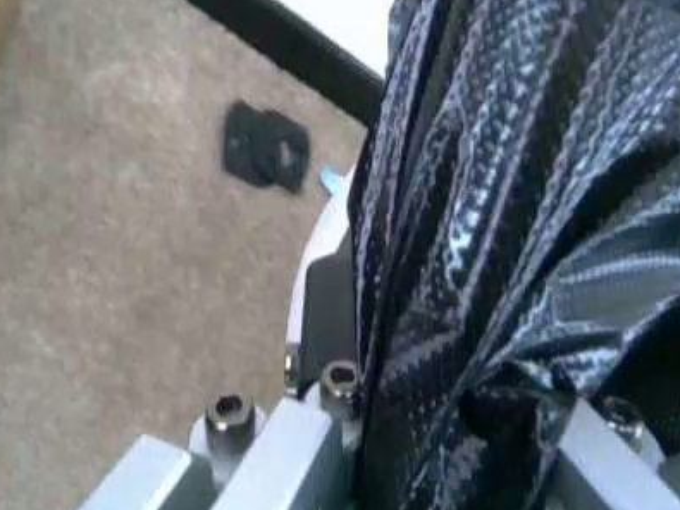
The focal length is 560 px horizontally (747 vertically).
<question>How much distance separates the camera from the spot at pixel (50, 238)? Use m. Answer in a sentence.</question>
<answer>The camera depth at the spot at pixel (50, 238) is 0.396 m.</answer>
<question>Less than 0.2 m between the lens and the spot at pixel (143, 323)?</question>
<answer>no</answer>
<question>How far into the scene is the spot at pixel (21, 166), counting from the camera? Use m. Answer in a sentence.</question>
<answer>The spot at pixel (21, 166) has a depth from the camera of 0.397 m.</answer>
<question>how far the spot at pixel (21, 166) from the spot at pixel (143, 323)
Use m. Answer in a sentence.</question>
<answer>A straight line from the spot at pixel (21, 166) to the spot at pixel (143, 323) would be 0.120 m long.</answer>
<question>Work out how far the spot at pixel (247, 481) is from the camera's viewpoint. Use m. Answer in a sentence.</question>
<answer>The range from the camera to the spot at pixel (247, 481) is 0.073 m.</answer>
